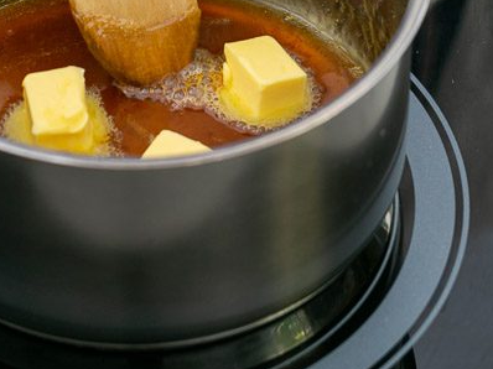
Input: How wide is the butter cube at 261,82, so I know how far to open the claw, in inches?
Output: approx. 1.0 inches
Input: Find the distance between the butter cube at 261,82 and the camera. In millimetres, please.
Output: approx. 755 millimetres
